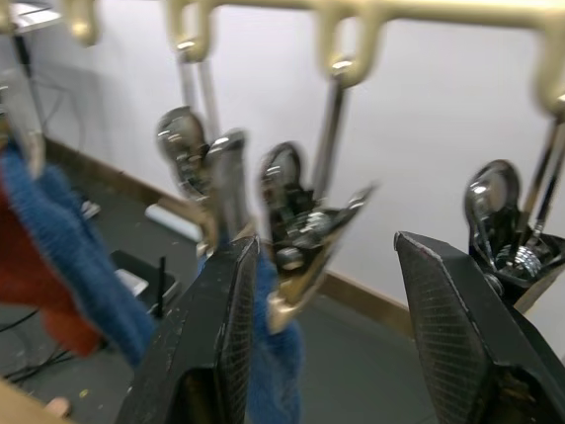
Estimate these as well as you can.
The offset in depth of the surface at (213, 263) relative to the surface at (169, 366) is 2.3 centimeters.
The depth of the surface at (201, 306) is 7.1 centimeters.
In camera coordinates, the surface at (167, 337) has a depth of 6.7 centimeters.
The camera is separated from the surface at (180, 316) by 7.1 centimeters.
The photo places the surface at (434, 272) at a depth of 7.9 centimeters.
Measured in 3D, the distance from the surface at (231, 383) to the surface at (434, 272) is 4.6 centimeters.
Relative to the camera, the surface at (231, 383) sits at a depth of 6.5 centimeters.
